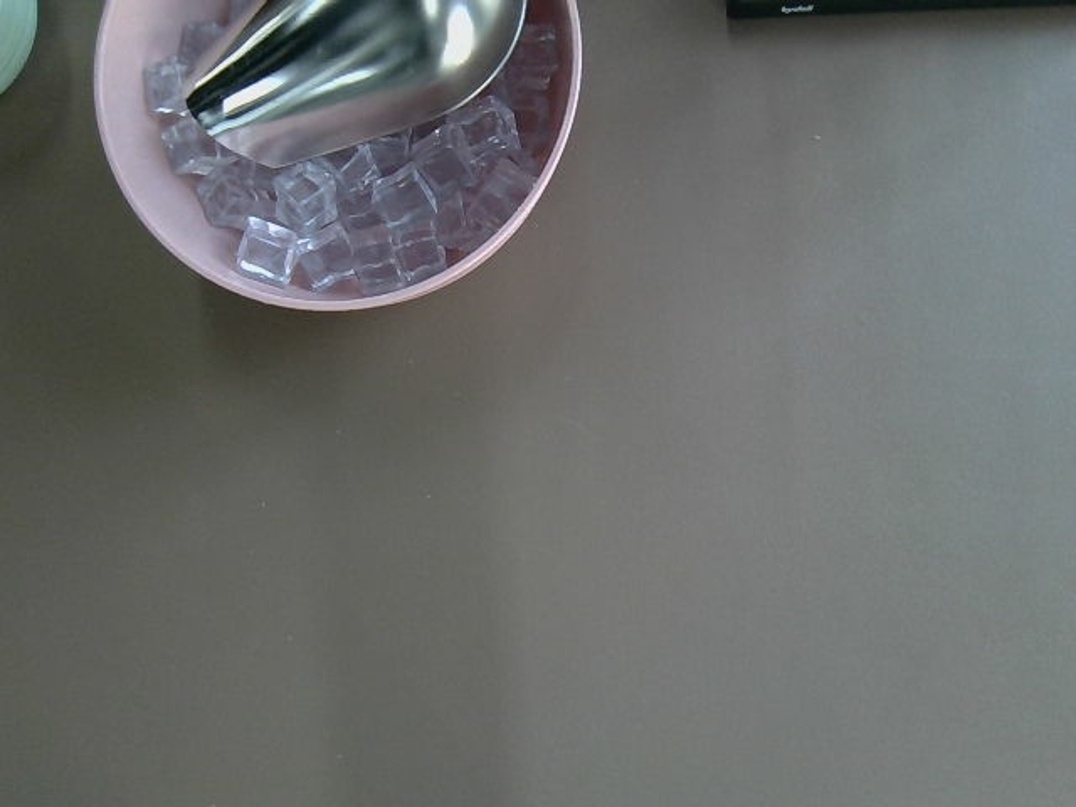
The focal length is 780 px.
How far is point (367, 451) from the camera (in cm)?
41.1
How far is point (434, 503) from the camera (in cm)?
40.8
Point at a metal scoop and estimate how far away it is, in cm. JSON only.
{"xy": [305, 79], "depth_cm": 33.0}
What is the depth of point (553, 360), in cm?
40.9
